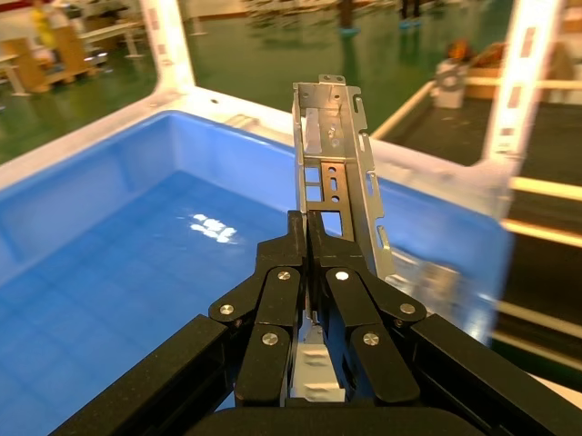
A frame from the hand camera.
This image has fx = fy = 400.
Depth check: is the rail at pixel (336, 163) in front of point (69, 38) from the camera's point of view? yep
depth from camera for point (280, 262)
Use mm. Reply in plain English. The range from the camera to point (280, 262) is 130mm.
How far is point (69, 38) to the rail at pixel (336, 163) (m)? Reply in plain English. The direct distance between point (69, 38) and the rail at pixel (336, 163) works out to 4.585m.
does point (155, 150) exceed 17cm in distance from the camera yep
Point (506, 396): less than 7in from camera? yep
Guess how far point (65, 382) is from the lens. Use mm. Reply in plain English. Point (65, 382) lies at roughly 256mm from the camera.
